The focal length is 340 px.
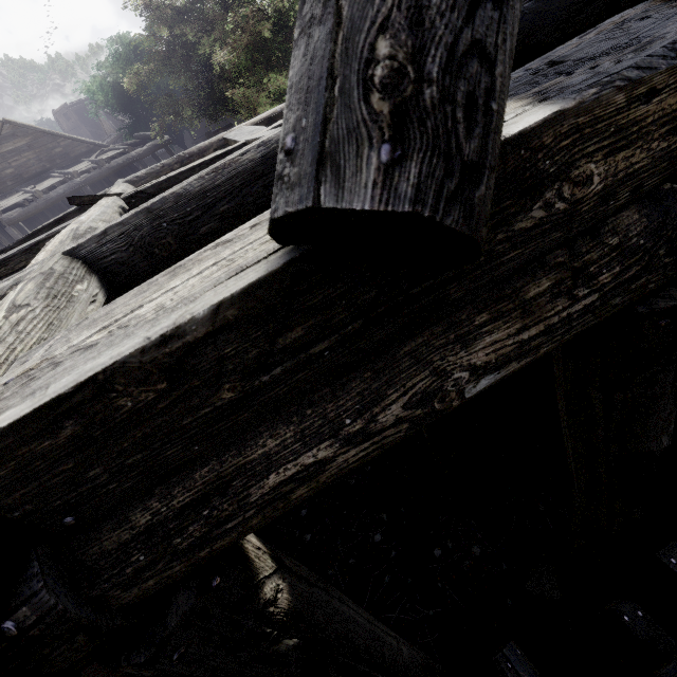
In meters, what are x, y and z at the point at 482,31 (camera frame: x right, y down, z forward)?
(0.23, -0.49, 0.54)

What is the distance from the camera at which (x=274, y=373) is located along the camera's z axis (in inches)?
34.5

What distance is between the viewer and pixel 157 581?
1007 millimetres

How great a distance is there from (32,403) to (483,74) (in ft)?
3.51

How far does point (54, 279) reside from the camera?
5.80ft

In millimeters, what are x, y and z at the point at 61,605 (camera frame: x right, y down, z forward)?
(-719, 694, 879)

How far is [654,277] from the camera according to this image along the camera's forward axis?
112 cm

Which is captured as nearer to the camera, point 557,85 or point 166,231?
point 557,85

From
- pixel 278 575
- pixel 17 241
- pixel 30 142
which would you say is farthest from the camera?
pixel 30 142

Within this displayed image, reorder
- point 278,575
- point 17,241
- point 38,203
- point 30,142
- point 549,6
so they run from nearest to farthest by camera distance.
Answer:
point 278,575 < point 549,6 < point 17,241 < point 38,203 < point 30,142

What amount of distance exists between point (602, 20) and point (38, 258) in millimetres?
4320

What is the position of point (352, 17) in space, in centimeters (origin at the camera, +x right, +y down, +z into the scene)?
(2, -48, 51)

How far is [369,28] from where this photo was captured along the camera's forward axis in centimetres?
50

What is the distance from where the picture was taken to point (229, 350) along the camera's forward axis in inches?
31.2

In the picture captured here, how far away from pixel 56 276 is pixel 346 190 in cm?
199

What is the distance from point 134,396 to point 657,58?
1519 millimetres

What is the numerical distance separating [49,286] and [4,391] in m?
1.10

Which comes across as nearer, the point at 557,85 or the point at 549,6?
the point at 557,85

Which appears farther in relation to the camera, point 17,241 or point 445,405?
point 17,241

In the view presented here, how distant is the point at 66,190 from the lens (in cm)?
1928

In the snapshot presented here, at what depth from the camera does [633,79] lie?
83 centimetres

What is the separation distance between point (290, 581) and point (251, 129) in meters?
5.35

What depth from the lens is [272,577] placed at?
156 centimetres
